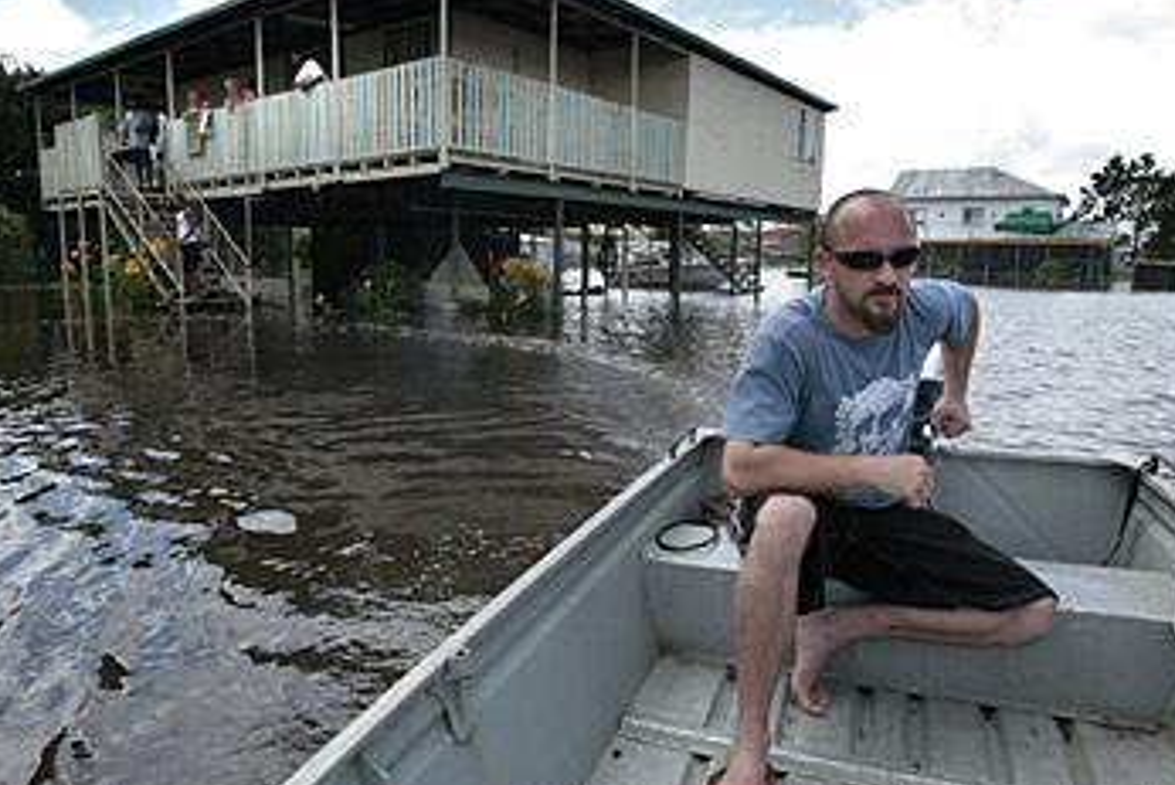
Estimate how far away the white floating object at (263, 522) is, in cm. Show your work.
Edge pixels: (236, 522), (297, 522)
Actual span: about 34.1 cm
Span in pixels = 297 - 236 = 61 px
Focal length: about 780 px
Distance = focal length * actual span / span in pixels = 780 * 34.1 / 61 = 436.0 cm
